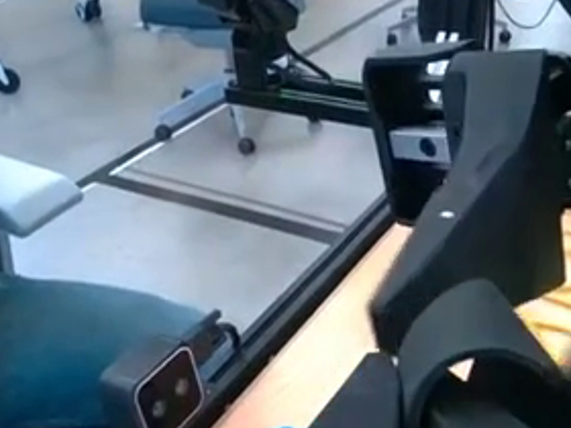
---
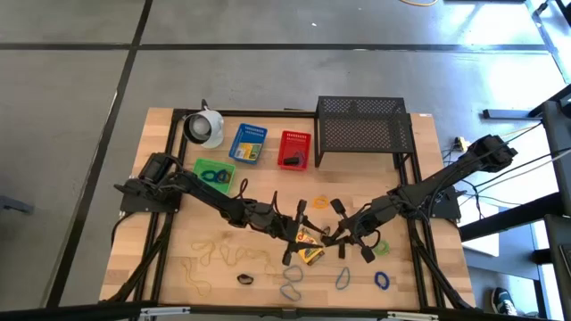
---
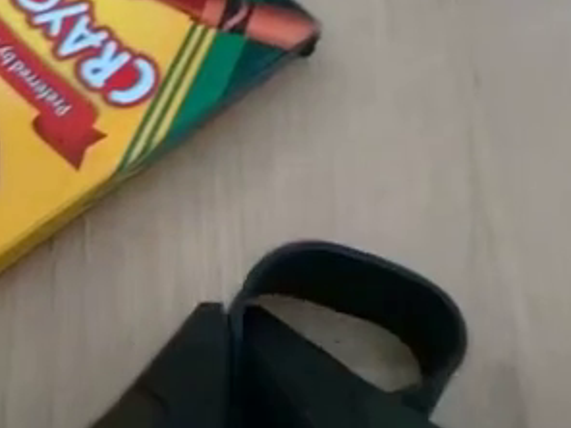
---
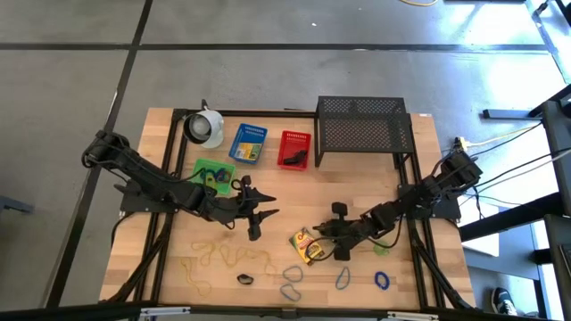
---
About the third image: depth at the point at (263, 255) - 11.8 centimeters
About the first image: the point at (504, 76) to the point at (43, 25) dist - 461.4 centimeters
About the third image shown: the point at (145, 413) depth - 6.5 centimeters
